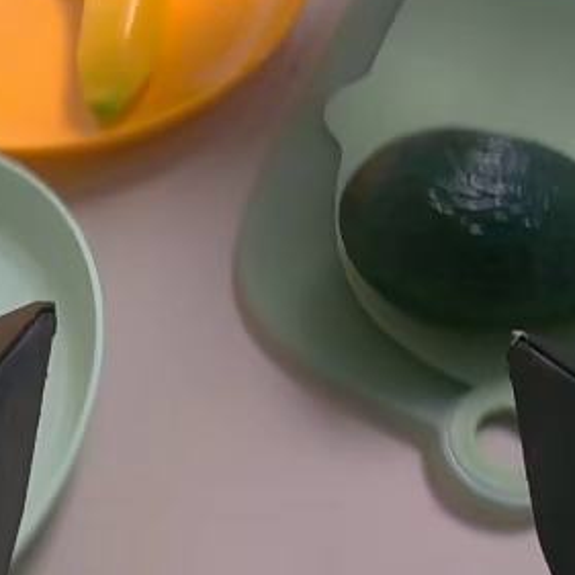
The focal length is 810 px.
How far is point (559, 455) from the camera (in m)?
0.11
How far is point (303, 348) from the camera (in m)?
0.26
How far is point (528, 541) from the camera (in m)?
0.21
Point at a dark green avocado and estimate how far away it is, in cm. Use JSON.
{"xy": [481, 230], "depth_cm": 20.8}
